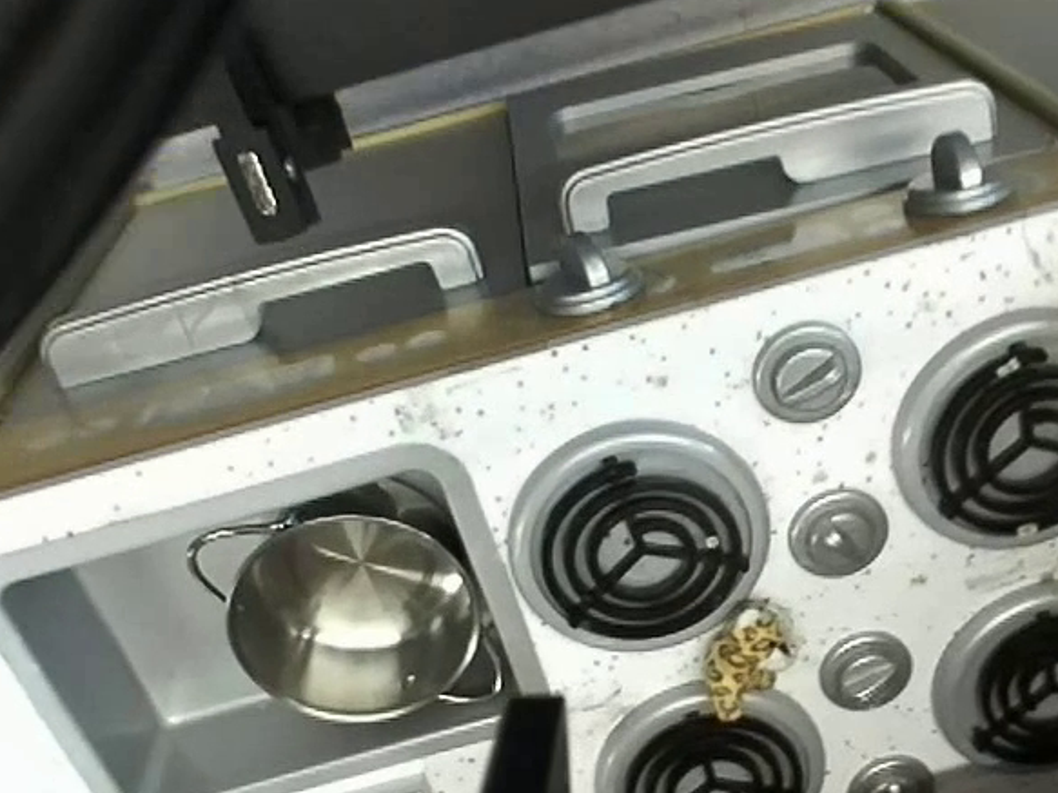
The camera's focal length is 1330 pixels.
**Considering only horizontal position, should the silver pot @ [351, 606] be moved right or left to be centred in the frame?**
right

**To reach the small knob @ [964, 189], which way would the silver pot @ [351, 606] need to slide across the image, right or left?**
right

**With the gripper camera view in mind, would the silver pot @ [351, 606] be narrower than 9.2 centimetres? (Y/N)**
N

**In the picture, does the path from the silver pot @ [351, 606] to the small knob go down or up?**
up

